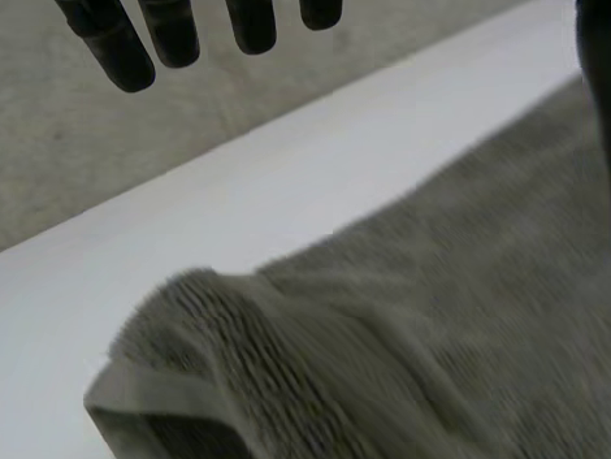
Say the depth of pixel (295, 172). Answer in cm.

The depth is 55.7 cm.

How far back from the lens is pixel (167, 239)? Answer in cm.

About 51.3 cm from the camera.

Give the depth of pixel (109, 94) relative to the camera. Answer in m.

I'd say 0.660 m.

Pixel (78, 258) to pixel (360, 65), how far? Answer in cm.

About 50.3 cm apart.

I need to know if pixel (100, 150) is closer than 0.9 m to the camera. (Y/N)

Y

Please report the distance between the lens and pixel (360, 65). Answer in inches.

Roughly 31.5 in from the viewpoint.

